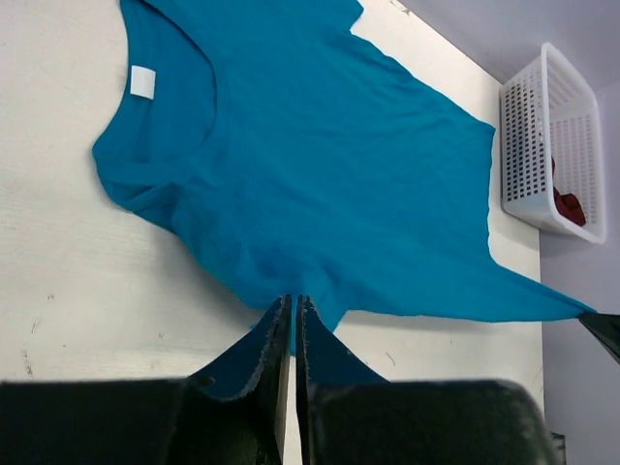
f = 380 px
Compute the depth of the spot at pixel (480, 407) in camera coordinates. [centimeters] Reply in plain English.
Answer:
Seen from the camera, the spot at pixel (480, 407) lies at a depth of 3.2 centimeters.
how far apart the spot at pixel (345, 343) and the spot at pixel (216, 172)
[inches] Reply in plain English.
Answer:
The Euclidean distance from the spot at pixel (345, 343) to the spot at pixel (216, 172) measures 10.0 inches.
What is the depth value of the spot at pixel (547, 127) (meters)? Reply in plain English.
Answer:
The estimated depth of the spot at pixel (547, 127) from the camera is 0.651 meters.
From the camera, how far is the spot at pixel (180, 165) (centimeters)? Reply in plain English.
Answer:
The distance between the lens and the spot at pixel (180, 165) is 36.7 centimeters.
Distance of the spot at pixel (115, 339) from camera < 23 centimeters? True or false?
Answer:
False
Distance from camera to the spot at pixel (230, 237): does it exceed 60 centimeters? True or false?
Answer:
False
